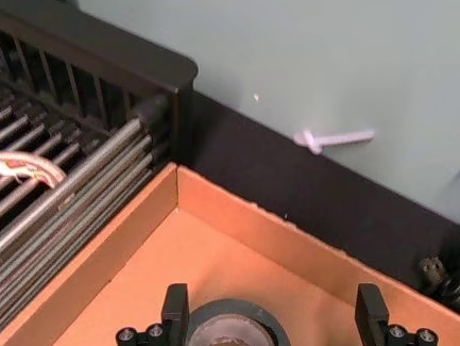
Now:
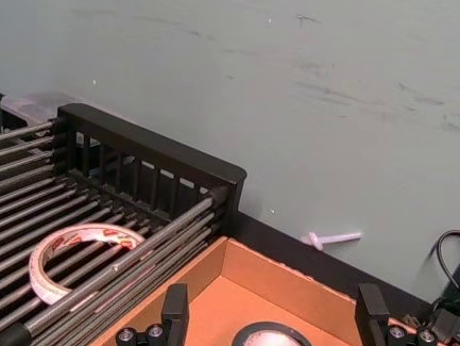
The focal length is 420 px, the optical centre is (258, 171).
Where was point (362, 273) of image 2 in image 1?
[372, 183]
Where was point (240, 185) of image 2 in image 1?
[187, 89]
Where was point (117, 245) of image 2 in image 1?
[29, 180]
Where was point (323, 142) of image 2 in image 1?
[319, 2]
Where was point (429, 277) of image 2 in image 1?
out of view
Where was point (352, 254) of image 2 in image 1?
[359, 158]
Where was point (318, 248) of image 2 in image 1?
[314, 151]
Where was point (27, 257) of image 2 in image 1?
out of view
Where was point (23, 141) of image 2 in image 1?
out of view
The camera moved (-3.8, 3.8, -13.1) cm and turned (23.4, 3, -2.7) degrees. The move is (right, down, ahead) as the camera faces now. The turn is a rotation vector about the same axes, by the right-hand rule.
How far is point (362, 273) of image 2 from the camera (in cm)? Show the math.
Same point in image 1: (372, 183)
Lens distortion: small
Corrected for the turn = (372, 183) rotated by (-23.4, -3, 2.7) degrees = (354, 371)
Shift in y = 371 - 273 = 98 px
Pixels from centre = 371 - 171 = 200 px
Depth = (focal length × move down - pixels from centre × move ahead) / shift = (420 × 3.8 - 200 × (-13.1)) / 98 = (1596 - (-2620)) / 98 = 4216 / 98 = 43.0 cm
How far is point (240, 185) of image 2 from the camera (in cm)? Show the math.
Same point in image 1: (187, 89)
Lens distortion: small
Corrected for the turn = (187, 89) rotated by (-23.4, -3, 2.7) degrees = (163, 259)
Shift in x = 163 - 240 = -77 px
Pixels from centre = 163 - 258 = -95 px
Depth = (focal length × move right - pixels from centre × move ahead) / shift = (420 × (-3.8) - (-95) × (-13.1)) / (-77) = (-1596 - 1244.5) / (-77) = -2840.5 / (-77) = 36.9 cm
